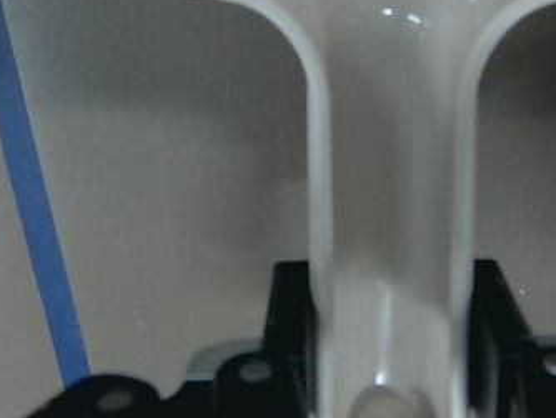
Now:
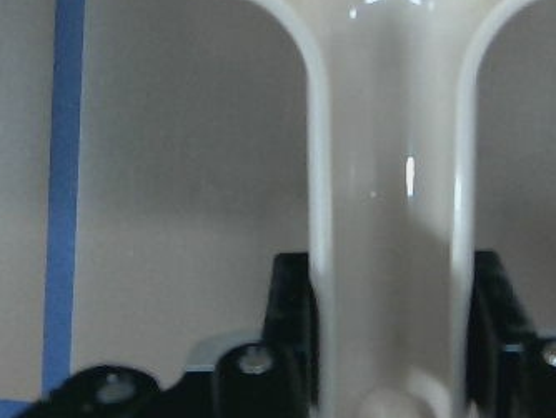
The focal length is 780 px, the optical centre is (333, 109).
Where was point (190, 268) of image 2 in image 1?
[209, 326]
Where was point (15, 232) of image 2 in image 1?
[10, 317]
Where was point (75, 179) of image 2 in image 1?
[60, 257]
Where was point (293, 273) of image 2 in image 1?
on the gripper
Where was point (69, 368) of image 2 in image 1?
out of view
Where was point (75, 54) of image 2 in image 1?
[23, 126]
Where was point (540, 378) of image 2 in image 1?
on the gripper
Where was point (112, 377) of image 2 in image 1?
on the gripper
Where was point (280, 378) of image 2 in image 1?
on the gripper
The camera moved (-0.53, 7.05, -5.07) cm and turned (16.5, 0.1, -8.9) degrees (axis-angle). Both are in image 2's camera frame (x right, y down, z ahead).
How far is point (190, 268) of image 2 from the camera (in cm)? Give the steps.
Match in image 1: (209, 326)
Lens distortion: small
Without the rotation = (209, 326) rotated by (-16.5, -0.1, 8.9) degrees = (136, 570)
Shift in y = 570 − 268 = 302 px
Pixels from centre = 570 − 109 = 461 px
Depth = (focal length × move down − pixels from centre × move ahead) / shift = (780 × 7.05 − 461 × (-5.07)) / 302 = (5499 − (-2337.27)) / 302 = 7836.27 / 302 = 25.9 cm
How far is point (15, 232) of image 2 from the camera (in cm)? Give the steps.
Match in image 1: (10, 317)
Lens distortion: small
Without the rotation = (10, 317) rotated by (-16.5, -0.1, 8.9) degrees = (-81, 522)
Shift in y = 522 − 232 = 290 px
Pixels from centre = 522 − 109 = 413 px
Depth = (focal length × move down − pixels from centre × move ahead) / shift = (780 × 7.05 − 413 × (-5.07)) / 290 = (5499 − (-2093.91)) / 290 = 7592.91 / 290 = 26.2 cm
